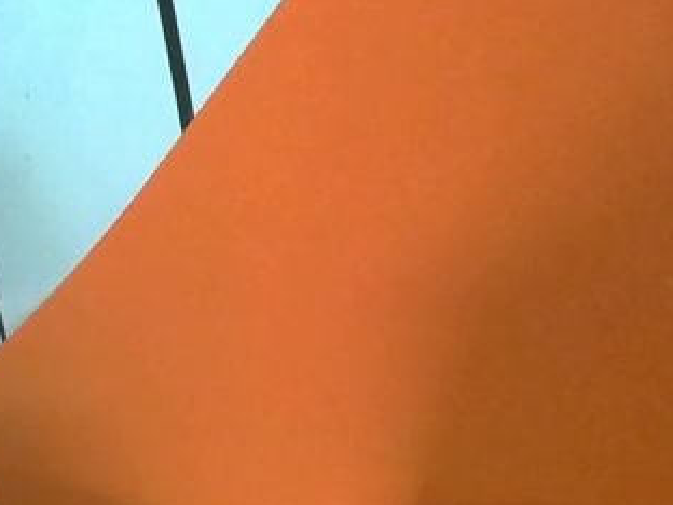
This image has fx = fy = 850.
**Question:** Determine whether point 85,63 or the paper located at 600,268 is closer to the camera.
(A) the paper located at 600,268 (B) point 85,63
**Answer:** A

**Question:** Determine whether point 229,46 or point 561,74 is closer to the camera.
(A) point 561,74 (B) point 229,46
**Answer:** A

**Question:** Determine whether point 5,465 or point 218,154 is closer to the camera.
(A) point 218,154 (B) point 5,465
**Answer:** A

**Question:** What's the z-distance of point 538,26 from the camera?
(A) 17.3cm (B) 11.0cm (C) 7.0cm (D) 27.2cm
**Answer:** C

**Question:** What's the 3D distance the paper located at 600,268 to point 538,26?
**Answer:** 2.0cm

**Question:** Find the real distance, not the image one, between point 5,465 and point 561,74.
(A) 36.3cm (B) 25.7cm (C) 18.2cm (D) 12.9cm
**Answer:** C

